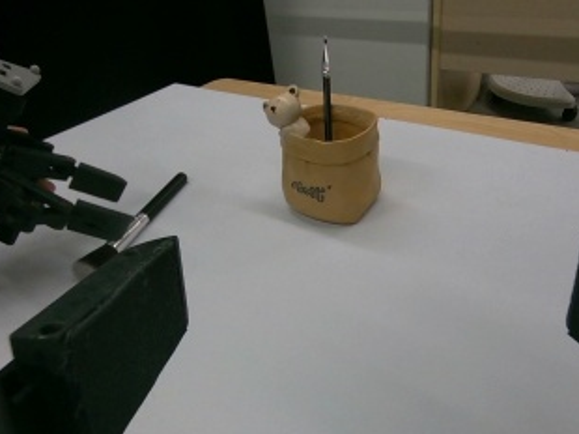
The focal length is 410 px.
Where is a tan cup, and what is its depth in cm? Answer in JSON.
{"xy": [329, 169], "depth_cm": 30.2}
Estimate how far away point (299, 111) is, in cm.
30.4
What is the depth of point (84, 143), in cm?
52.5
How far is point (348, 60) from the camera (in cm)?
164.5
